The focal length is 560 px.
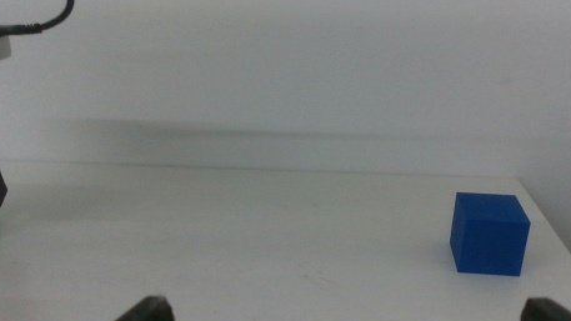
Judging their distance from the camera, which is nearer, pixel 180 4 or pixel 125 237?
pixel 125 237

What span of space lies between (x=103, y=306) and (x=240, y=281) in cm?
10.5

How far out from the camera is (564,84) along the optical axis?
63.8cm

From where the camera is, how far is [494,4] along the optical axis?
0.611m

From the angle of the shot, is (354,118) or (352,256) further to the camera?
(354,118)

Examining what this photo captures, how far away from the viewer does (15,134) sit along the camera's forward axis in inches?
27.35

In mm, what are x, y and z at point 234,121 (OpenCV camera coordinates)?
(-61, -46, 675)

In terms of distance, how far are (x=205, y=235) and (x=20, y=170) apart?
271 mm

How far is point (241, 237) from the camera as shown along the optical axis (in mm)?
525

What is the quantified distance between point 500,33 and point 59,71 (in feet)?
1.631

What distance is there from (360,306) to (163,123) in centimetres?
36.0

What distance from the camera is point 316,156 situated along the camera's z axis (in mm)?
685

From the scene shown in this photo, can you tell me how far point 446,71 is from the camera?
0.640m

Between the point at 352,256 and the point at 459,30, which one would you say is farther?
the point at 459,30

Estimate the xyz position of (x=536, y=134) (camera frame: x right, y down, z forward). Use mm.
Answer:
(298, -31, 661)

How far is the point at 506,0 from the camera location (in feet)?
1.997

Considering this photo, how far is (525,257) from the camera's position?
0.495 meters

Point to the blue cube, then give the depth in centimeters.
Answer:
(489,234), 45.6 centimeters
